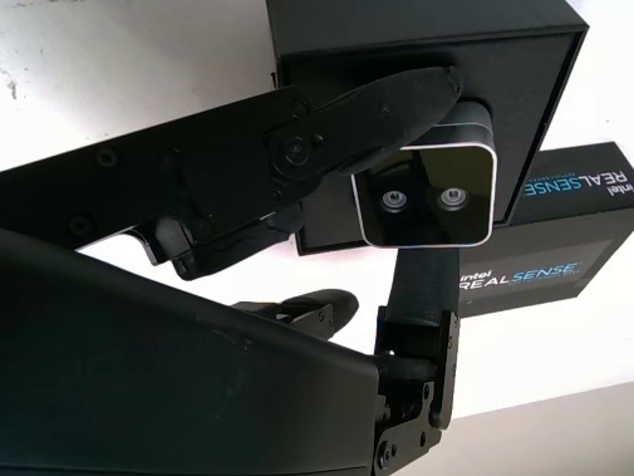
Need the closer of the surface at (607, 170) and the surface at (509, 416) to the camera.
surface at (607, 170)

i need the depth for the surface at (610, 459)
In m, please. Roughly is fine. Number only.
0.97

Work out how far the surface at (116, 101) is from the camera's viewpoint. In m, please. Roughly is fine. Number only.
0.17

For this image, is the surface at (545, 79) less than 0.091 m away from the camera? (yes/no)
No.

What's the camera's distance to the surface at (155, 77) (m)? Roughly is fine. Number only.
0.17

